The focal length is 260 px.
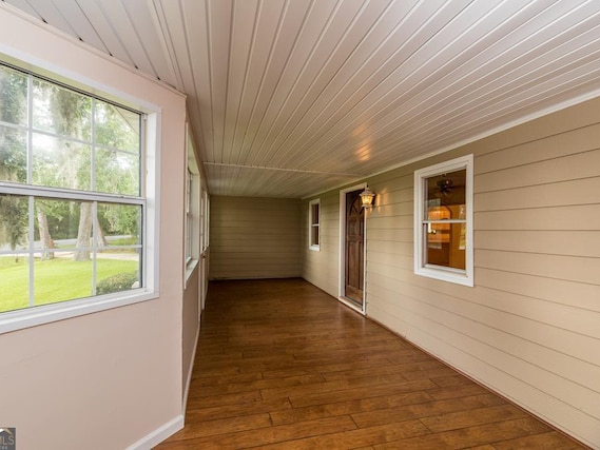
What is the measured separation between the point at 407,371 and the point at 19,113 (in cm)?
341

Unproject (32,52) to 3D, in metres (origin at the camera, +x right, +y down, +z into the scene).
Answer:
(-1.19, -0.77, 1.08)

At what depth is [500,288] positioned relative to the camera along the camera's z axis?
2.36 m

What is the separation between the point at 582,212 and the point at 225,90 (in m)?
2.55

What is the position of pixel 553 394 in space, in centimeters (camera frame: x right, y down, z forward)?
(184, 124, 200)

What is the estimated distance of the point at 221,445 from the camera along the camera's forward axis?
1.61m

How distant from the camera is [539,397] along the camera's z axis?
2077 mm

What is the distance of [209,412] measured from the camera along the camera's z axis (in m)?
1.90

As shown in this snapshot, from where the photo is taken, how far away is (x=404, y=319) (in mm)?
3440

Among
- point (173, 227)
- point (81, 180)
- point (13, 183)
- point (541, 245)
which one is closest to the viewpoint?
point (13, 183)

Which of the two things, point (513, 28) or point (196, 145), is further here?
point (196, 145)

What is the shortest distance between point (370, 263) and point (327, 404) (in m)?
2.46

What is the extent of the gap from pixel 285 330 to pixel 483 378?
2189 millimetres

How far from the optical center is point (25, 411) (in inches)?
42.2

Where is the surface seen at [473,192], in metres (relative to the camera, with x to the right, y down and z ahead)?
(1.67, -0.32, 2.59)

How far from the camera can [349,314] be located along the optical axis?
4.37m

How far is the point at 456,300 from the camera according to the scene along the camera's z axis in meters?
2.77

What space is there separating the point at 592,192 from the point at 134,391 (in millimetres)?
3169

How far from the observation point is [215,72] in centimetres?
149

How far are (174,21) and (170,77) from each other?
1.69 ft

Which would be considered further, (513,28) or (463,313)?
(463,313)

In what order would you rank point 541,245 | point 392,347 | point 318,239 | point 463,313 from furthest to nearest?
point 318,239 > point 392,347 > point 463,313 > point 541,245

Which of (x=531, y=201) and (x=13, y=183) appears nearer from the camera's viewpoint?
(x=13, y=183)
